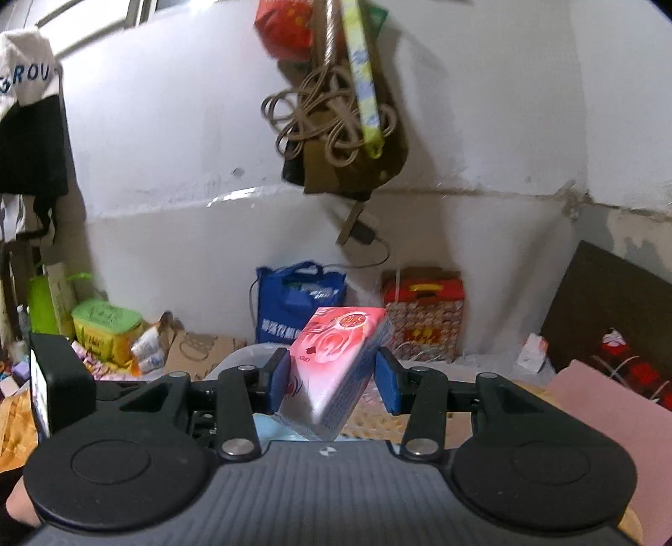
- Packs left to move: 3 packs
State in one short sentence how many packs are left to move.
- There are 3 packs left to move.
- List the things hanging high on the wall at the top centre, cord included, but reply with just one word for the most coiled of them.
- Cord
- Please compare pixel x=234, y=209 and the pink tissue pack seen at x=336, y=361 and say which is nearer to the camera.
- the pink tissue pack seen at x=336, y=361
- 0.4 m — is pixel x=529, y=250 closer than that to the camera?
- no
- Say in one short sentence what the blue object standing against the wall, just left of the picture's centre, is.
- It is a blue bag with handles and white lettering.
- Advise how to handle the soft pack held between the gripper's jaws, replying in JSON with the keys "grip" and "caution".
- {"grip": "gentle, on both sides", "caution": "avoid squeezing hard, as the soft pack can crumple"}
